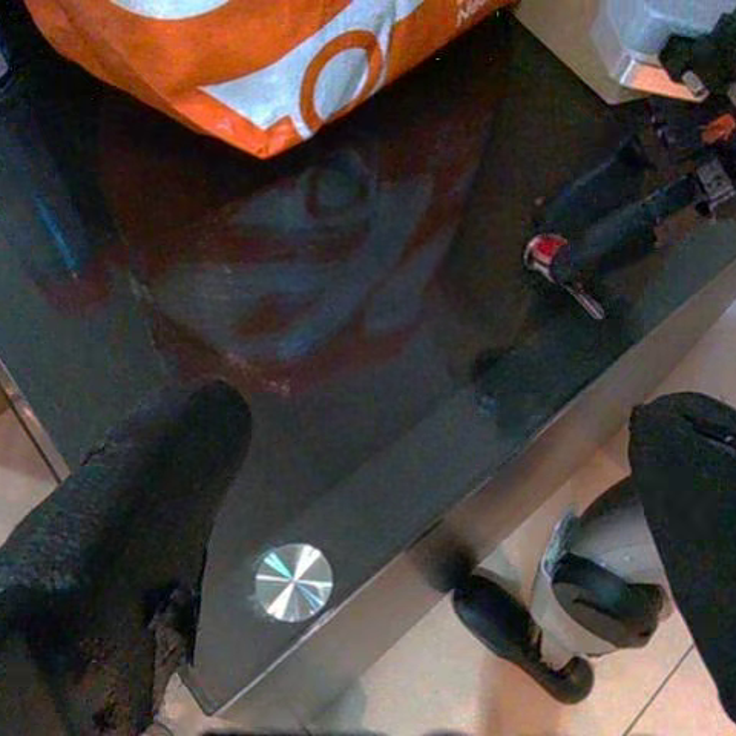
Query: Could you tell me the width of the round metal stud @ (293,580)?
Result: About 1.1 in across.
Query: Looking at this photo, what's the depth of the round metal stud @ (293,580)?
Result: The depth is 9.0 in.
